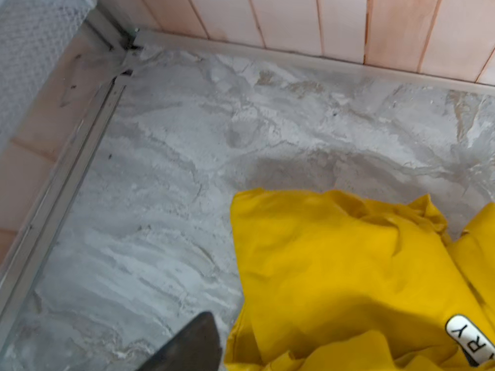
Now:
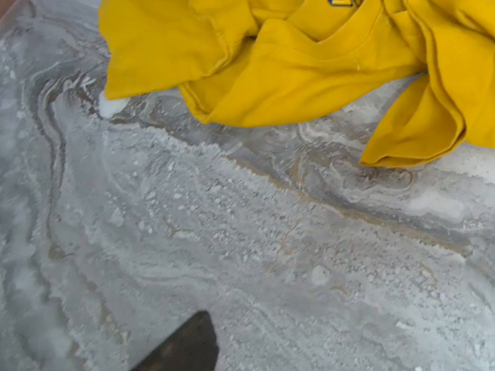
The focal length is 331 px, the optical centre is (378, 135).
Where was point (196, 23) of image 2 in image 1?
hidden
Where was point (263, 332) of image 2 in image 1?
out of view
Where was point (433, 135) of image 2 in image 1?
out of view
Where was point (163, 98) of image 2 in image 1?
out of view
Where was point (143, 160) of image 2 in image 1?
out of view
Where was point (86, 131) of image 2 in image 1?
out of view
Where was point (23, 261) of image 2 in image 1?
out of view
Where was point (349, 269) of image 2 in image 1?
out of view
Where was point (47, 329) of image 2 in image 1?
out of view
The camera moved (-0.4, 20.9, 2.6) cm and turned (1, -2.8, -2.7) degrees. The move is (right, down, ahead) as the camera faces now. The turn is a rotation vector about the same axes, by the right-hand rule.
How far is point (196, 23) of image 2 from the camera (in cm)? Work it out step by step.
Match in image 1: hidden, so can't triangulate
Estimated depth ≈ 22.5 cm
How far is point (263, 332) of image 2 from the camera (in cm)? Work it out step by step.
Match in image 1: out of view, so can't triangulate
Estimated depth ≈ 17.8 cm
